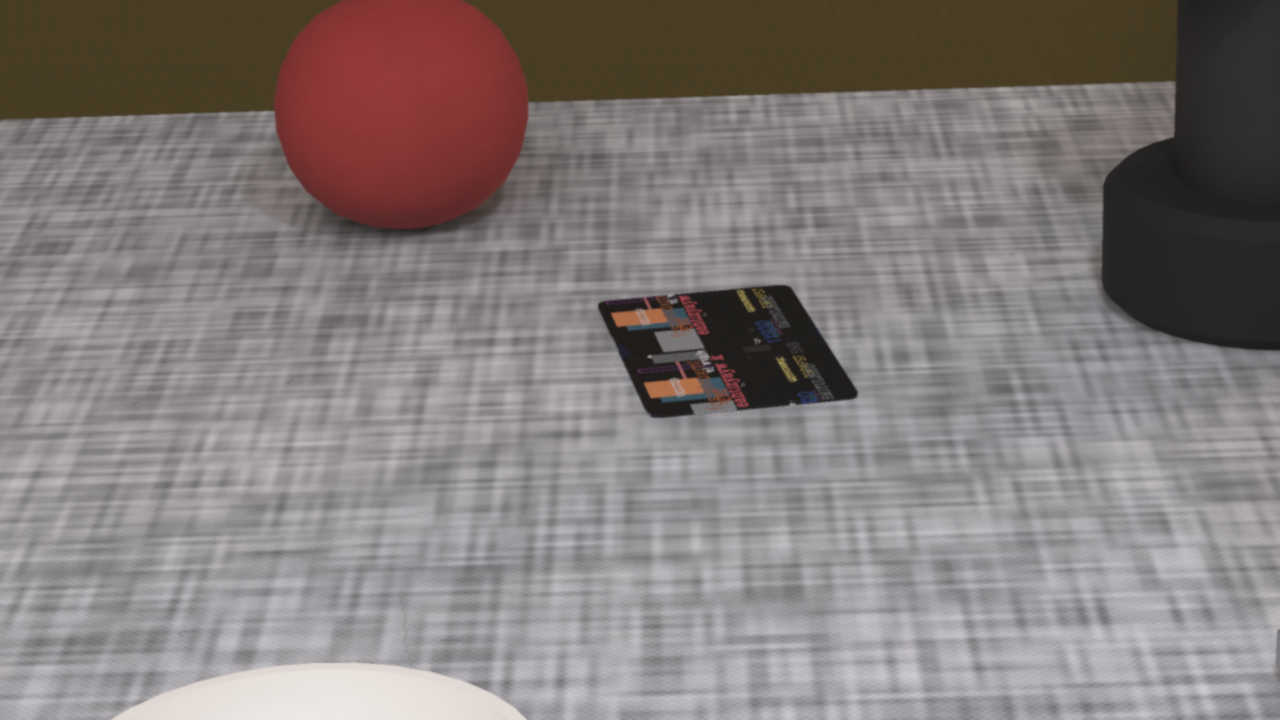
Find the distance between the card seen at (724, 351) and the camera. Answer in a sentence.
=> That's 83.1 centimeters.
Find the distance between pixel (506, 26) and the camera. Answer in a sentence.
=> That's 135.1 centimeters.
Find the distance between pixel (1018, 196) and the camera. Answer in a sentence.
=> That's 94.4 centimeters.
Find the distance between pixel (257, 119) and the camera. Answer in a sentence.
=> That's 104.7 centimeters.
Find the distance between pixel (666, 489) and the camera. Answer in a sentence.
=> That's 75.0 centimeters.
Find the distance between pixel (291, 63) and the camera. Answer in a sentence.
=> That's 91.5 centimeters.
